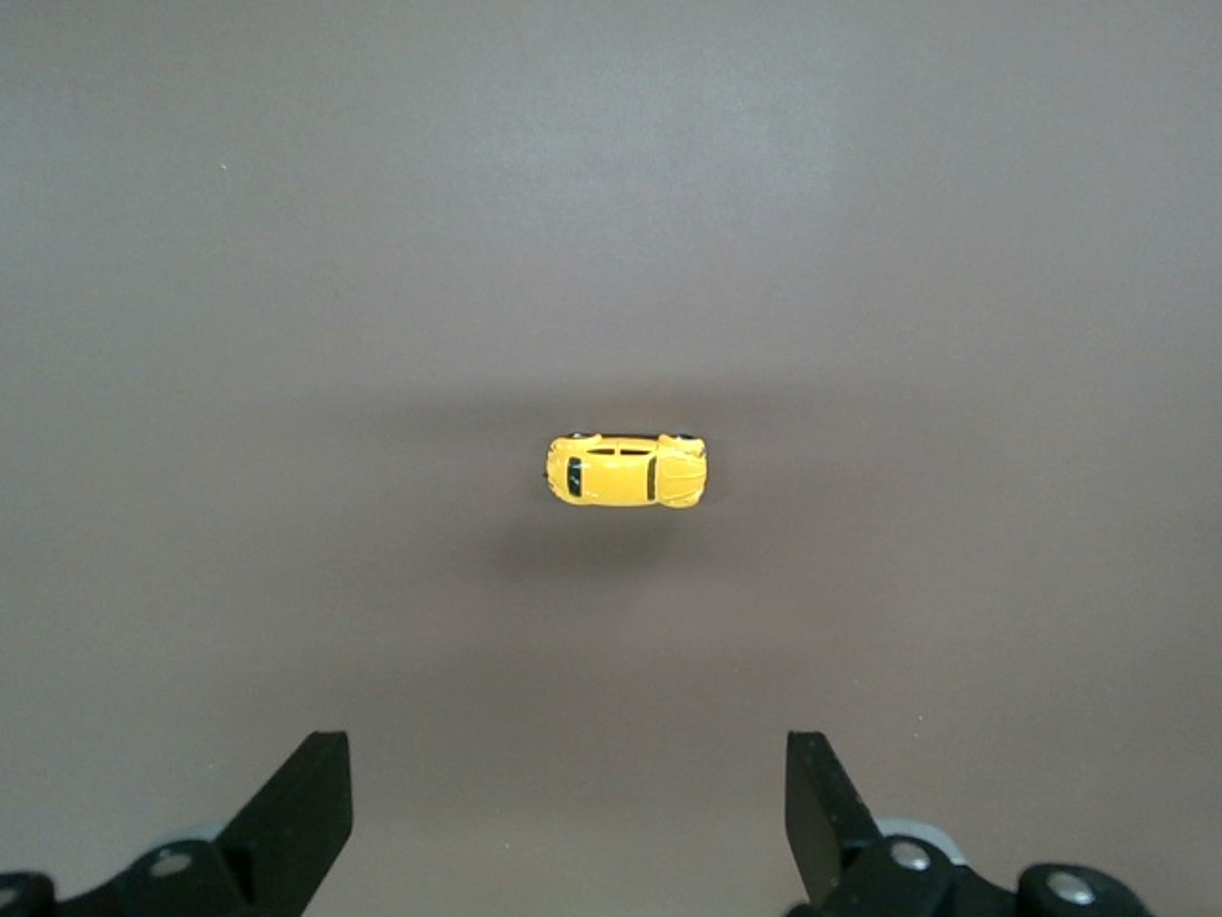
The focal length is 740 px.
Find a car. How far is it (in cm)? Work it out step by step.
Position in the image: (627, 472)
Endpoints: (547, 470), (707, 470)
Size in the image = 707 - 547 = 160 px
Real size ≈ 10.5 cm
Depth = focal length · real size / size in the image = 740 · 10.5 / 160 = 48.6 cm
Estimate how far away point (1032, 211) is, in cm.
46.3
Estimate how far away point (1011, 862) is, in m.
0.59
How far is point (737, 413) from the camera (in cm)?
49.9
